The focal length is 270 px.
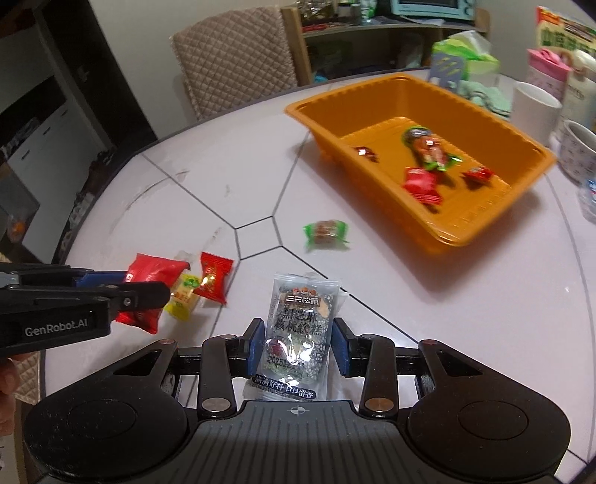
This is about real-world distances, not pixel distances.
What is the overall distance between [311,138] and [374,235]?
204 mm

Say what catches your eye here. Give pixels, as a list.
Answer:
- orange tray [467, 218]

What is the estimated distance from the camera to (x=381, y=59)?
1.099 m

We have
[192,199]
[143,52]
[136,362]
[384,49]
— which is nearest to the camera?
[136,362]

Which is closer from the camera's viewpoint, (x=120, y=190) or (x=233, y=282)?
(x=233, y=282)

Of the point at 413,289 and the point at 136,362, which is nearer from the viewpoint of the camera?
the point at 136,362

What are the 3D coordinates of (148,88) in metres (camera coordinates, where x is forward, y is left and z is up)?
(1.023, 0.711, 0.815)

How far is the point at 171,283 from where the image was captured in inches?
7.45

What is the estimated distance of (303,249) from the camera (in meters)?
0.274

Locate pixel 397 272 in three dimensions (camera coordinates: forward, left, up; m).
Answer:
(0.239, -0.091, -0.013)

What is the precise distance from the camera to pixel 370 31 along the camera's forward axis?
1.000m

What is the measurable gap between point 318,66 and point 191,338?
4.263 ft

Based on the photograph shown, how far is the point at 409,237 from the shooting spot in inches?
10.07

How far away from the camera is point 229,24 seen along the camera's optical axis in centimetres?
74.5

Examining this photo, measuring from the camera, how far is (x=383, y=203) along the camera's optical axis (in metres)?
0.263

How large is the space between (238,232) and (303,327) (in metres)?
0.192

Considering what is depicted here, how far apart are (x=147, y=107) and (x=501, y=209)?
4.843 ft

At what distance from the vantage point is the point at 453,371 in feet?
0.236
